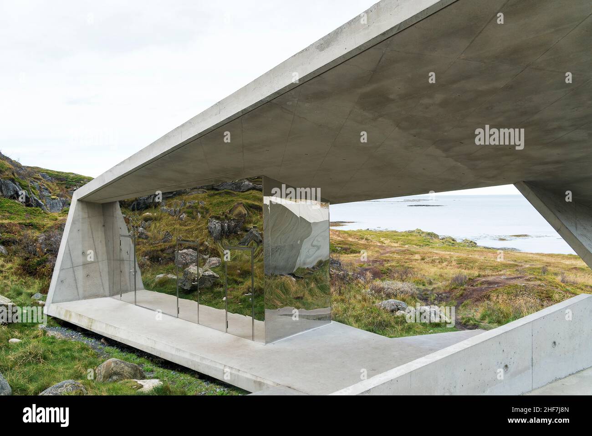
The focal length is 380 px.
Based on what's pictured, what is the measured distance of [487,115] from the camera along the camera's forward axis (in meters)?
4.79

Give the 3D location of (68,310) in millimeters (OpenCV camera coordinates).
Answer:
(-7156, 2915, 11820)

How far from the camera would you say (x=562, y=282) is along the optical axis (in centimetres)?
2161

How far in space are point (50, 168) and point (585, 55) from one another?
1990 inches

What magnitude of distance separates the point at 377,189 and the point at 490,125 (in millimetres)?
3970

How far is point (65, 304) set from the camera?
41.2 ft

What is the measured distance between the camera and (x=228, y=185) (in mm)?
9141

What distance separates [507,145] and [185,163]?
5975 millimetres

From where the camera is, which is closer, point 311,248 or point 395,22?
point 395,22

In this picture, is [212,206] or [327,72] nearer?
[327,72]

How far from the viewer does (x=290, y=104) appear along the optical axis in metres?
4.86

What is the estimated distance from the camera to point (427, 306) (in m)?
16.6

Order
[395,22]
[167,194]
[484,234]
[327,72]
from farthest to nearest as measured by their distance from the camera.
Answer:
[484,234] → [167,194] → [327,72] → [395,22]

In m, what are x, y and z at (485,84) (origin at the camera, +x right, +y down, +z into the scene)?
(2.04, -1.43, 4.04)

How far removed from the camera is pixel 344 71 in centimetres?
399

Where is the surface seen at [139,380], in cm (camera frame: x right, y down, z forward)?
(-302, 314, 727)

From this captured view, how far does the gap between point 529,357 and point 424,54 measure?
14.8 ft

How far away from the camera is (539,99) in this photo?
433cm

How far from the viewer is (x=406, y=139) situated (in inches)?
221

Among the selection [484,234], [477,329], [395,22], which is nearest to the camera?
[395,22]

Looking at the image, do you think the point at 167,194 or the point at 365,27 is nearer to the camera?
the point at 365,27

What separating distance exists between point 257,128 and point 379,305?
37.5 feet

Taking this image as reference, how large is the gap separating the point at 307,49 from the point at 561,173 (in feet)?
18.6
